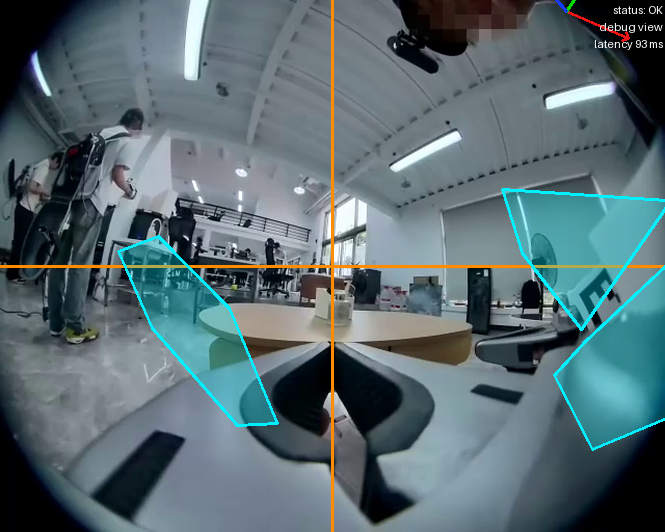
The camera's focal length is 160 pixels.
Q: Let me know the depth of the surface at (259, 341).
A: 0.9 ft.
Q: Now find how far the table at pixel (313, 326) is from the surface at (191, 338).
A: 4.5 ft.
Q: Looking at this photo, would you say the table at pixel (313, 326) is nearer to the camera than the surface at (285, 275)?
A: Yes.
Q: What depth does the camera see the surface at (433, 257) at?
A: 10.6 ft.
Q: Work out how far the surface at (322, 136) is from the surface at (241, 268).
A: 7.8 ft.
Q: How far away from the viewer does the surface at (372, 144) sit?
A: 7.2 ft.
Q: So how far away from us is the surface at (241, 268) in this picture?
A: 5.6 ft.
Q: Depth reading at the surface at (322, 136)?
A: 7.0 ft.
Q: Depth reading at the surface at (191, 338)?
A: 3.3 ft.
